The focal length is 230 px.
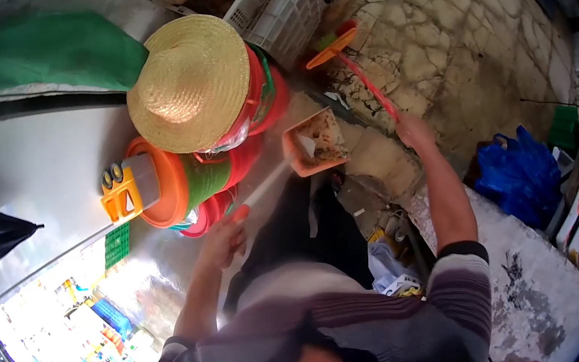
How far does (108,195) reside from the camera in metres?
0.545

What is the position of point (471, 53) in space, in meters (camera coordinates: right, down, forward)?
(1.150, -0.762, 0.911)

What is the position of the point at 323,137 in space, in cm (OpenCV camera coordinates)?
(15.9, -19.8, 103.7)

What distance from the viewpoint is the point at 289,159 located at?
89.1 cm

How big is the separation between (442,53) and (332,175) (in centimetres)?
101.4

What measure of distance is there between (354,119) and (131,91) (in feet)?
3.058

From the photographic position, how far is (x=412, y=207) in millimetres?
1016

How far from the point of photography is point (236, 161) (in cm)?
91.9

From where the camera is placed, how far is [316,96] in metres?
1.061

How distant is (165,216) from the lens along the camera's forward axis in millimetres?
672

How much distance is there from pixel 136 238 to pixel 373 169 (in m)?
2.049

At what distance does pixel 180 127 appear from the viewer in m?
0.510

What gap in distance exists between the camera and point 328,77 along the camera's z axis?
110.1 centimetres

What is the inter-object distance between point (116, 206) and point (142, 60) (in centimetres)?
45.0

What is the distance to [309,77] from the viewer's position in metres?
1.083

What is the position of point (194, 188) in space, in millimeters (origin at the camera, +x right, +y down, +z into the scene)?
(-288, 25, 656)

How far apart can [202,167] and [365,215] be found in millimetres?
1021
